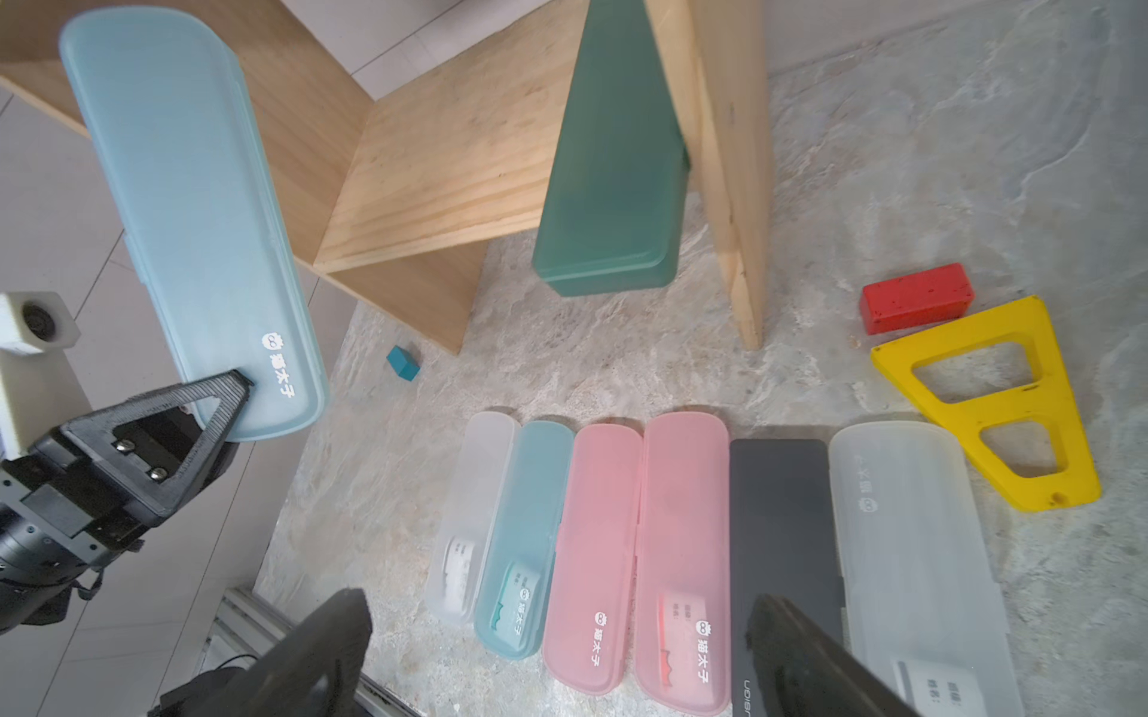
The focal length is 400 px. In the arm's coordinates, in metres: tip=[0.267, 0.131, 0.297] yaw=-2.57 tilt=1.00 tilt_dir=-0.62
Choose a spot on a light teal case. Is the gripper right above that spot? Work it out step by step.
Light teal case: at (186, 205)
Spot straight below the gripper: (736, 592)
Gap right in the image: about -0.215 m
Gap up in the image: about 0.187 m
Image right, in the arm's axes = (cos(yaw), sin(yaw)) = (cos(-2.57), sin(-2.57)) = (-0.841, -0.541)
Image up, in the arm's axes = (-sin(yaw), cos(yaw)) = (0.541, -0.841)
Move = gap right * image right + gap up * image up = -0.215 * (-0.841, -0.541) + 0.187 * (0.541, -0.841) = (0.282, -0.041) m
New position = tip + move = (0.267, 0.131) + (0.282, -0.041) = (0.549, 0.090) m
Length of the move = sqrt(0.282^2 + (-0.041)^2) = 0.285 m
Lined up (within 0.02 m)? 0.285 >= 0.02, so no
